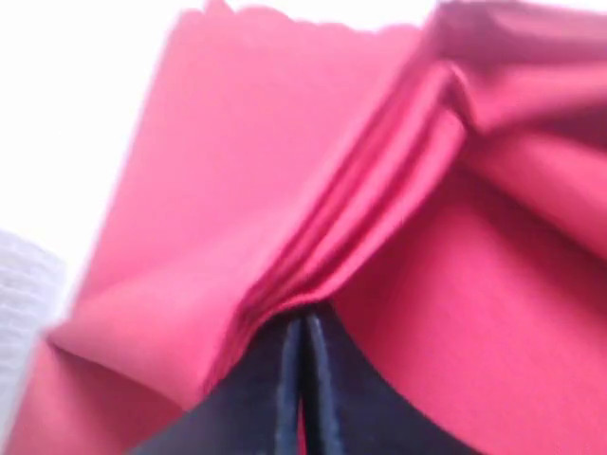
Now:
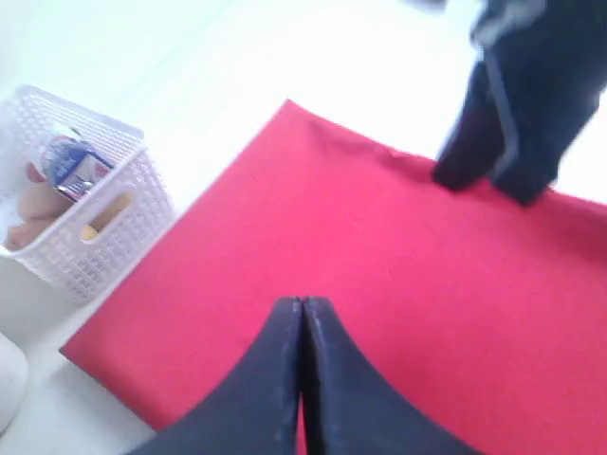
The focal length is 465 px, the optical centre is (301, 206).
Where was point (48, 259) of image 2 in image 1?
out of view
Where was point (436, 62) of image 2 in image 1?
out of view
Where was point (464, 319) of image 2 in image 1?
out of view
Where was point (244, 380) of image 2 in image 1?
on the gripper
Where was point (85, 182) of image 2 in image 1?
out of view
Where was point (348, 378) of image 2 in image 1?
on the gripper
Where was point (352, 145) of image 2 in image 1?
[345, 52]
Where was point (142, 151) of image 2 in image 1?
out of view
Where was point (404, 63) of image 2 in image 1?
out of view
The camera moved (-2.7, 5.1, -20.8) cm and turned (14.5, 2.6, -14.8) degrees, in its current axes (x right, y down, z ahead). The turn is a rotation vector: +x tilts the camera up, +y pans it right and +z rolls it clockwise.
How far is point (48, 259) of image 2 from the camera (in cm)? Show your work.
Match in image 1: out of view, so can't triangulate
Depth ≈ 35.7 cm
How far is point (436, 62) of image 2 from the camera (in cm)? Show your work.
Match in image 1: out of view, so can't triangulate
Depth ≈ 53.1 cm
